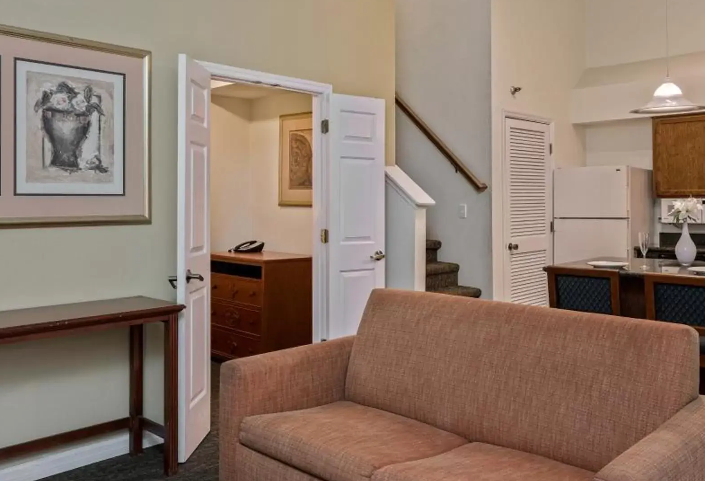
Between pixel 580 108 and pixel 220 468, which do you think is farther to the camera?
pixel 580 108

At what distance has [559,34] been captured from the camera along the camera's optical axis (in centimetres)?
635

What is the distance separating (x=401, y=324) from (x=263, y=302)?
8.15ft

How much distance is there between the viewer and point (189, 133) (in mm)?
3614

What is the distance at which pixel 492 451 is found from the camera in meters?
2.33

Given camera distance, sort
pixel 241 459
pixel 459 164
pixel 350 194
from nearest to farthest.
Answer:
pixel 241 459, pixel 350 194, pixel 459 164

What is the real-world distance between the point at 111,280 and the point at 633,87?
5079 mm

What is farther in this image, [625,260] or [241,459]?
[625,260]

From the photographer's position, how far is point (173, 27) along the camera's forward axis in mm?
3719

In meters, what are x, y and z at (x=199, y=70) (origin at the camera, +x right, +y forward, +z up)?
(-0.84, 3.68, 0.96)

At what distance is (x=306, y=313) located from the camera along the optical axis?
18.0 feet

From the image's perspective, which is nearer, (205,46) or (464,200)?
(205,46)

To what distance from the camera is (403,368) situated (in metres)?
2.81

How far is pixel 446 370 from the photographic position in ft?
8.68

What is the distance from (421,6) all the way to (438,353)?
4.33m

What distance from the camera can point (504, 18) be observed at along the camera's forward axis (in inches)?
220

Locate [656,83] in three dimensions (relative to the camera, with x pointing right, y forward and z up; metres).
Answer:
(3.01, 6.00, 1.55)

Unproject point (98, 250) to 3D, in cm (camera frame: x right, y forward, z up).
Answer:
(-129, 352, -4)

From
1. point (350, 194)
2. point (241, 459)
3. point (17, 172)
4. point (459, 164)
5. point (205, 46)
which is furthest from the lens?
point (459, 164)

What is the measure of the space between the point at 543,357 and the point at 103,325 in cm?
199

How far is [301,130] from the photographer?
5.90m

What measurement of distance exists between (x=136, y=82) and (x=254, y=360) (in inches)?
67.7

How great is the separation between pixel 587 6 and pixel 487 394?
223 inches
